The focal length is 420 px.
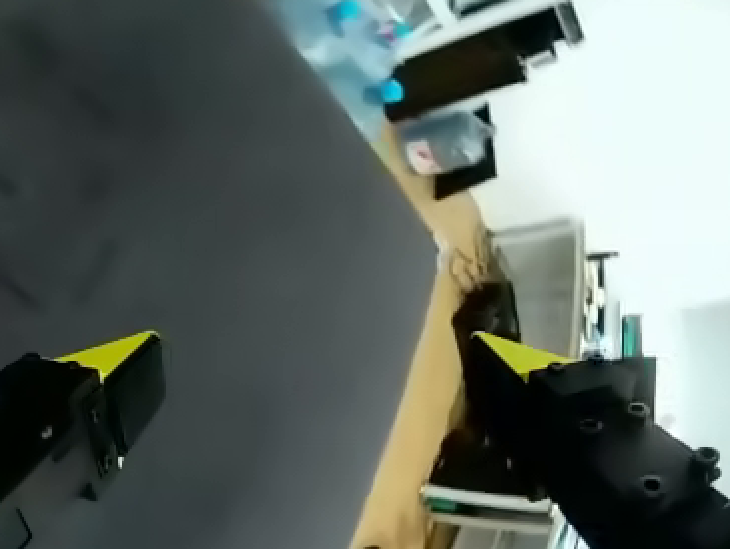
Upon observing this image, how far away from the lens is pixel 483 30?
1366 millimetres

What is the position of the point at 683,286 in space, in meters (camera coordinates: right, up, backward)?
(2.256, -0.217, -2.382)

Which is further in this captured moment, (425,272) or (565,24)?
(565,24)

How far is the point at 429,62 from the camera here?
153.6 centimetres

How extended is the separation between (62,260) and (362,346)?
0.31m

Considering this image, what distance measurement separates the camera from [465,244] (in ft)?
7.78

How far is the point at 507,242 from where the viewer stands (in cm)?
267.0

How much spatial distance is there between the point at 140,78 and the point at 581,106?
2.06m

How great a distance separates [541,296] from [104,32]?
3.05 m

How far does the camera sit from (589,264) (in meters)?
2.21

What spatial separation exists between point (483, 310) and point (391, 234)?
1726mm

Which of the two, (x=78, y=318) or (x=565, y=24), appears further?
(x=565, y=24)

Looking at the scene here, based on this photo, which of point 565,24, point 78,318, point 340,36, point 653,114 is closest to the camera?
point 78,318

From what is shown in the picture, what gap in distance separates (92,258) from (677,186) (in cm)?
257.0

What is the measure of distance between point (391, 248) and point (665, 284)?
2833mm

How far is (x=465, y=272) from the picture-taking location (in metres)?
2.34

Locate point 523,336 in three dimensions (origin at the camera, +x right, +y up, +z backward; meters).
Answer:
(1.108, -0.468, -2.813)

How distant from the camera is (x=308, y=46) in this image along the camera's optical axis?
966 millimetres

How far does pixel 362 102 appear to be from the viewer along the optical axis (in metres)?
1.10

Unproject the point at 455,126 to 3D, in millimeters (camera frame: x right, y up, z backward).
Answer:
(417, 647, -1780)

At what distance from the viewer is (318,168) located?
409 mm

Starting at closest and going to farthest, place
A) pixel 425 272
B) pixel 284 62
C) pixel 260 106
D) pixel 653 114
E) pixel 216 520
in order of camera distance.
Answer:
pixel 216 520, pixel 260 106, pixel 284 62, pixel 425 272, pixel 653 114

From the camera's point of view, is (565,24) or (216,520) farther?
(565,24)
